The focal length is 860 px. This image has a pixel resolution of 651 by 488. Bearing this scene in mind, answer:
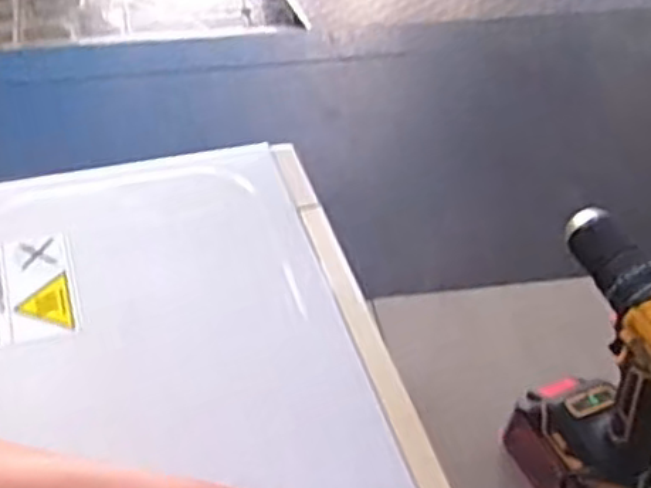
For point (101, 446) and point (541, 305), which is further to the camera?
point (541, 305)

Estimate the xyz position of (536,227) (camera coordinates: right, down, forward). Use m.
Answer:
(0.248, -0.019, 1.048)

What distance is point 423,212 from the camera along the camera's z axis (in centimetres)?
108.6

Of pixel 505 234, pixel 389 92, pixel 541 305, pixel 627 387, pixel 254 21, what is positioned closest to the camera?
pixel 627 387

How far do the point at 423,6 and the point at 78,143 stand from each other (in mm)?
635

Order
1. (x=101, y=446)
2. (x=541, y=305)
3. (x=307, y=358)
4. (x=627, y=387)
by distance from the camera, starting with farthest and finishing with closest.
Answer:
(x=541, y=305), (x=627, y=387), (x=307, y=358), (x=101, y=446)

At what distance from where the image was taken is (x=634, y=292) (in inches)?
25.77

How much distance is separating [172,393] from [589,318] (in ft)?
1.606

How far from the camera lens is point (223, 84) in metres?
1.121

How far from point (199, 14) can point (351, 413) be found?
44.68 inches

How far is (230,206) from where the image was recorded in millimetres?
682

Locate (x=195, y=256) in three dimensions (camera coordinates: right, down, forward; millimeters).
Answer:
(-99, 9, 645)

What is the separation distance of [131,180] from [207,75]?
46.5cm

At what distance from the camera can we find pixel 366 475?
1.779ft

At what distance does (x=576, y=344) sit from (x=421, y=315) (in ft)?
0.521

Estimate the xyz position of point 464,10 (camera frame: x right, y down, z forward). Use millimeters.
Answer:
(220, -373, 1415)

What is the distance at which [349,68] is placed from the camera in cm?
124.9

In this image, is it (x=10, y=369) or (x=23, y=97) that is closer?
(x=10, y=369)

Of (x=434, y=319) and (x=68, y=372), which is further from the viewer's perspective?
(x=434, y=319)

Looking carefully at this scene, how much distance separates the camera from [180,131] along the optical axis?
3.722 ft

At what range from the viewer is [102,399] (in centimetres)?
55.7

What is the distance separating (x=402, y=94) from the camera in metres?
1.257

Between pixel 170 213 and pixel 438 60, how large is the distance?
727mm
